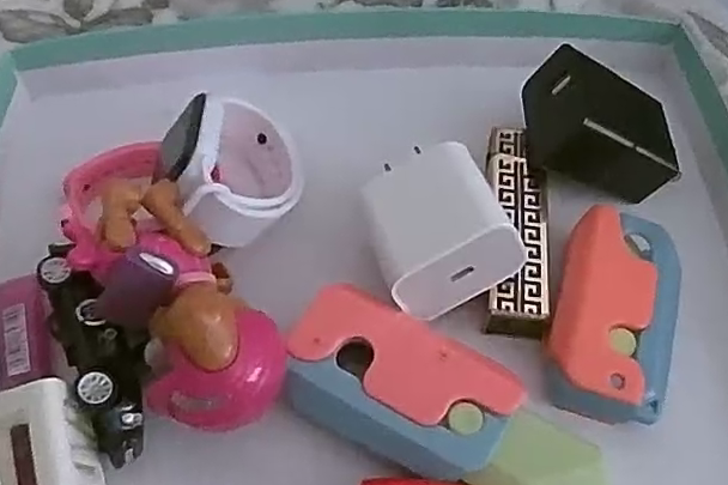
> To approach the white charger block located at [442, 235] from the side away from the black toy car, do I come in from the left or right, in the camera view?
right
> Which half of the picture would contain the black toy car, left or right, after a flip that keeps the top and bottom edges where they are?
right
